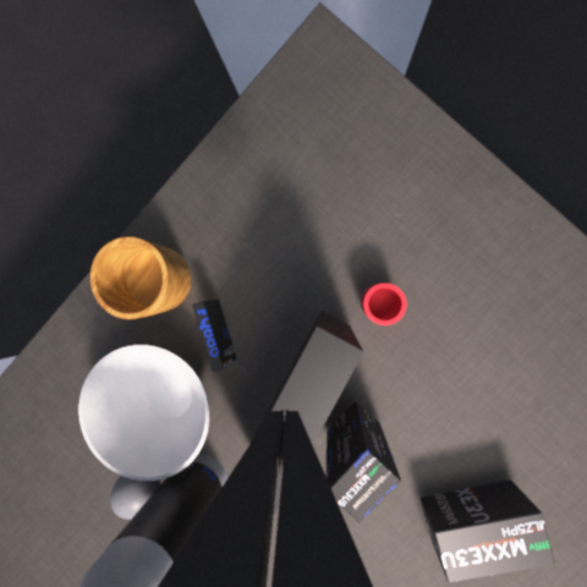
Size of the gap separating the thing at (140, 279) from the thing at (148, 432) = 21 mm
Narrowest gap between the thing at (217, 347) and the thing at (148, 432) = 11 mm
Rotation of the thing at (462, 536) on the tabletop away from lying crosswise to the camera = 15 deg
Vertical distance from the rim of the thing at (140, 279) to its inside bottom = 38 mm
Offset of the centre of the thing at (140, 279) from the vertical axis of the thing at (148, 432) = 107 mm
